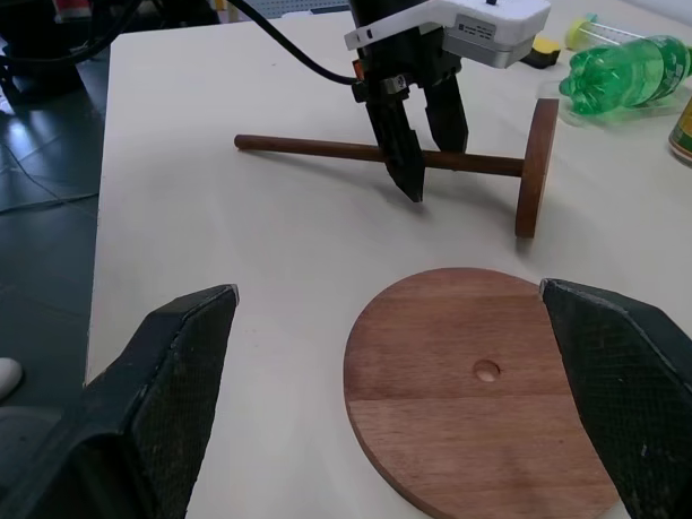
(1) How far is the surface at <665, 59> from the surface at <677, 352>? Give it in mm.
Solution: Around 495 mm, point to point.
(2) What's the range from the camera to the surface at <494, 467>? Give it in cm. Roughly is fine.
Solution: I'd estimate 19 cm.
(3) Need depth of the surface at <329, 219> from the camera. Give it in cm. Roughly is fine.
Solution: Close to 32 cm.
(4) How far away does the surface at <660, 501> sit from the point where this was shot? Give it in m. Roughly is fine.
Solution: Estimated at 0.06 m.
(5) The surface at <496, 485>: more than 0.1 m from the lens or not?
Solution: Yes
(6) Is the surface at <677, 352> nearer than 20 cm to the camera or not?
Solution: Yes
